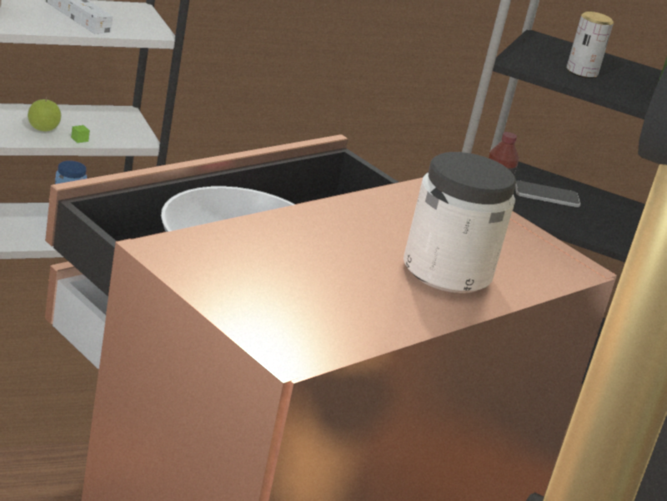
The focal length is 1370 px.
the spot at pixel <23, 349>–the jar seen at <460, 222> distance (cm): 167
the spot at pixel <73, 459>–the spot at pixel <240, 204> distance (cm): 33
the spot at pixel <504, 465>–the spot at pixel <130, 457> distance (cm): 37
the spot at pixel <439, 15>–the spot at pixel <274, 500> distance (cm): 416
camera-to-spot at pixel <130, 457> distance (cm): 124
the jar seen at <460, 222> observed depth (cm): 119
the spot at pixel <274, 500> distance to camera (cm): 111
